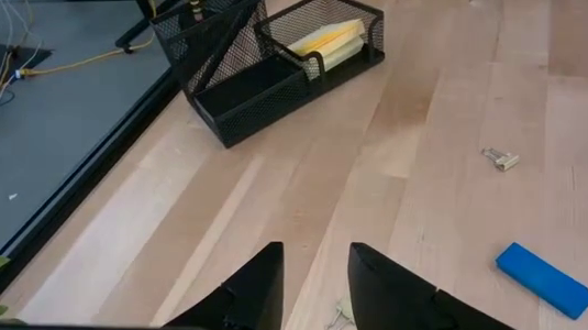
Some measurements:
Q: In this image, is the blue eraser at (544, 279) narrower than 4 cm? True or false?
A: True
